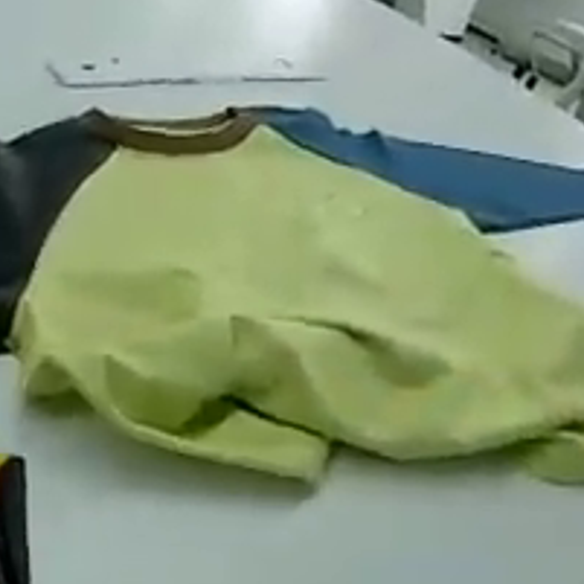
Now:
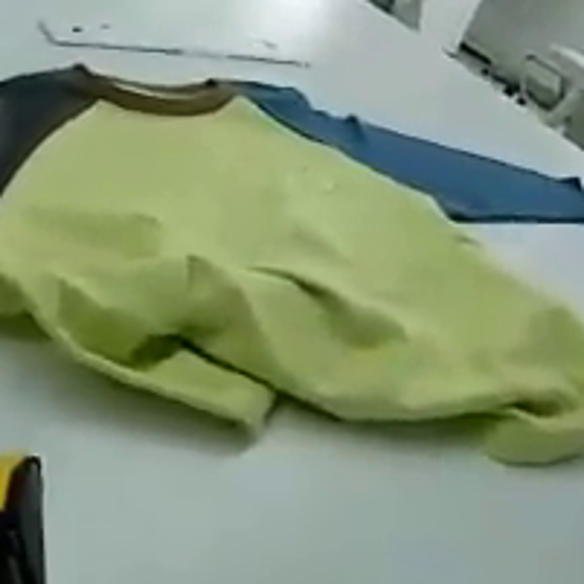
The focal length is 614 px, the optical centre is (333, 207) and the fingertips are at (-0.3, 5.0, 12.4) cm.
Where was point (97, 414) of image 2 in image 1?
[152, 481]
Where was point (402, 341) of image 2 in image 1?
[448, 375]
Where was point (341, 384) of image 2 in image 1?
[392, 427]
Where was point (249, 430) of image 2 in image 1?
[308, 485]
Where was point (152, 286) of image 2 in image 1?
[197, 350]
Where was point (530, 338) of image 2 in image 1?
[571, 354]
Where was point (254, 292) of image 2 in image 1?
[302, 346]
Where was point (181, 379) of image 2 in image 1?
[237, 441]
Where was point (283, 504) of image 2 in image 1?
[335, 550]
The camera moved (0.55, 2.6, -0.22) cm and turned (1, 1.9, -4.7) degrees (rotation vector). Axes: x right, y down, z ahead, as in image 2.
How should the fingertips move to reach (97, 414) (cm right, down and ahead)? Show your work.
Match in image 1: (152, 481)
Lens distortion: too large to triangulate
Depth: about 21.3 cm
Right of the camera: about -9.0 cm
Down from the camera: about 7.9 cm
From the fingertips = (right, down, depth) - fingertips = (-9.0, 7.9, 21.3) - (-0.3, 5.0, 12.4) = (-8.7, 2.9, 8.9) cm
Between the fingers? no
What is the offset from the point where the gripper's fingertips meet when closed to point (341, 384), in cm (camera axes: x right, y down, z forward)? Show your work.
Match in image 1: (392, 427)
Lens distortion: too large to triangulate
Depth: about 25.1 cm
Right of the camera: about 0.3 cm
Down from the camera: about 7.5 cm
From the fingertips = (right, down, depth) - fingertips = (0.3, 7.5, 25.1) - (-0.3, 5.0, 12.4) = (0.6, 2.5, 12.7) cm
Between the fingers? no
